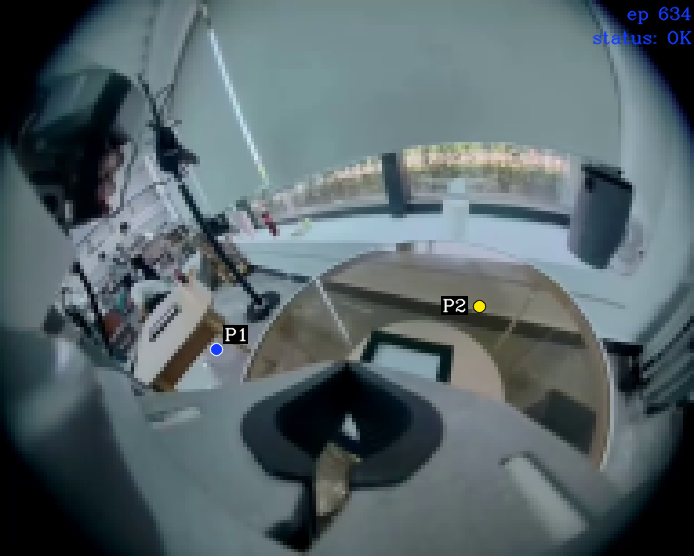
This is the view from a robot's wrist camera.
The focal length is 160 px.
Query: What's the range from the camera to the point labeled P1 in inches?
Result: 43 in
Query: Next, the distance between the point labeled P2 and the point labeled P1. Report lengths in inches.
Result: 67 in
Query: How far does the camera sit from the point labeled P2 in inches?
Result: 15 in
